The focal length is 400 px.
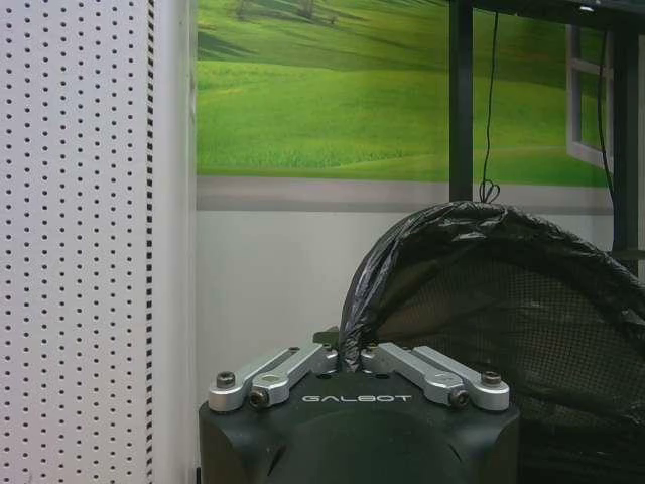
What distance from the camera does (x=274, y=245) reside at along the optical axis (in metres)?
0.991

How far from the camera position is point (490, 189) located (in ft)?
3.618

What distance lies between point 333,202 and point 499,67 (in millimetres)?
627

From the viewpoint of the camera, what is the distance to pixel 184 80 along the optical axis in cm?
52.2

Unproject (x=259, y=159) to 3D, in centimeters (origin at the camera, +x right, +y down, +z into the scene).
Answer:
(-15.8, -21.9, 98.3)

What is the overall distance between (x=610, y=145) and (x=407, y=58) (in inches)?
26.75

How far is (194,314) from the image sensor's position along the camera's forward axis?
0.711m

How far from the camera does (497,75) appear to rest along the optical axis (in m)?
1.115

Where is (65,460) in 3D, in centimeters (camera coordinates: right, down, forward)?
(-27.8, 22.8, 42.4)

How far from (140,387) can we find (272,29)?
0.896m

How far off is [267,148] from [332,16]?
1.278 ft

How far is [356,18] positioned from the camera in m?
1.032

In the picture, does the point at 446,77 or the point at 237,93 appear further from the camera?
the point at 446,77

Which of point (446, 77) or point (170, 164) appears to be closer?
point (170, 164)

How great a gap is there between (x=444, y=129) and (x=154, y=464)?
100.5 centimetres

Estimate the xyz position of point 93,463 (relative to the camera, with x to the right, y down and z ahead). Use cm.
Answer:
(-25.1, 23.5, 43.0)

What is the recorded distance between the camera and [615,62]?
42.87 inches

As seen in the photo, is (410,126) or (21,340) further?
(410,126)

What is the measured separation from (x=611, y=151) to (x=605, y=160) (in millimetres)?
65

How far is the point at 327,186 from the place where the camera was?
40.06 inches

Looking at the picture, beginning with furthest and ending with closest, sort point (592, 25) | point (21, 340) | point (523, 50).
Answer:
point (523, 50) > point (592, 25) > point (21, 340)

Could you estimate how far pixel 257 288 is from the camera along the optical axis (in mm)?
983

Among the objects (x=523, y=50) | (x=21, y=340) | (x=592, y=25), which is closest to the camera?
(x=21, y=340)
